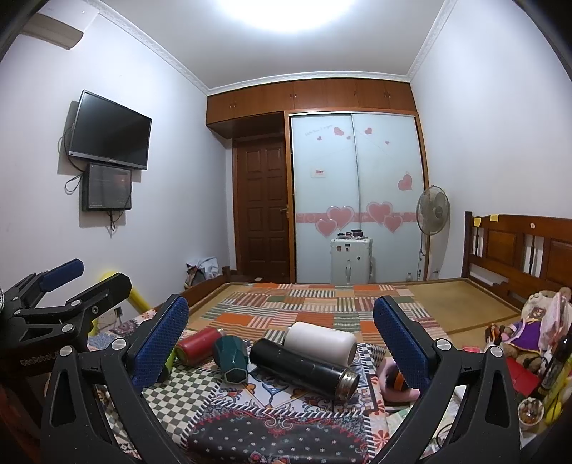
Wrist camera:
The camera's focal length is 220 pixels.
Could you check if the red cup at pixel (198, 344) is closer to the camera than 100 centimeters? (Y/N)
Y.
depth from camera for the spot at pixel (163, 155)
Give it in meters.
About 1.725 meters.
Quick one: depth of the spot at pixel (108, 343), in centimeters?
About 49.3 centimeters.
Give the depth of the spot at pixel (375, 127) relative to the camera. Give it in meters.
About 2.054 meters.
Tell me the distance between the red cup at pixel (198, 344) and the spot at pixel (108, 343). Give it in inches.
About 16.2 inches.
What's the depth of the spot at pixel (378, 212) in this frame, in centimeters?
About 215.7 centimeters.
